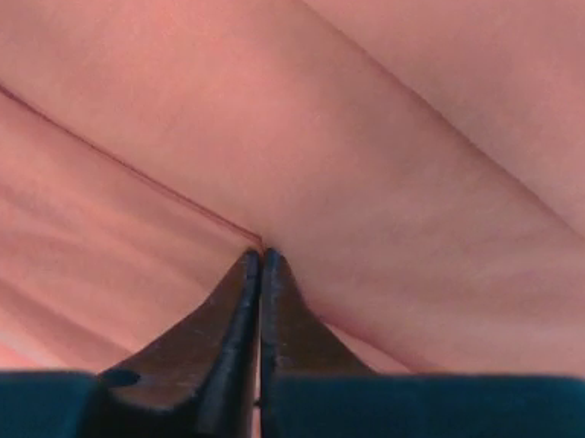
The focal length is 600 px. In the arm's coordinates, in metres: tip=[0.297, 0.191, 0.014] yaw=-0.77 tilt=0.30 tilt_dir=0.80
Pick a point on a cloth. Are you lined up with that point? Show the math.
Cloth: at (439, 66)
Going straight down, the gripper lands at: (261, 266)
Offset right in the picture ≈ 0.036 m
Offset up in the picture ≈ 0.053 m
Picture right, in the arm's axes = (cos(yaw), sin(yaw)) = (cos(-0.77), sin(-0.77)) = (0.718, -0.696)
Picture up, in the arm's axes = (-sin(yaw), cos(yaw)) = (0.696, 0.718)
Move = offset right × picture right + offset up × picture up = 0.036 × (0.718, -0.696) + 0.053 × (0.696, 0.718) = (0.063, 0.013) m
New position = tip + move = (0.297, 0.191) + (0.063, 0.013) = (0.360, 0.204) m
Length of the move = √(0.063² + 0.013²) = 0.064 m
Lined up (within 0.02 m)? 0.064 ≥ 0.02, so no
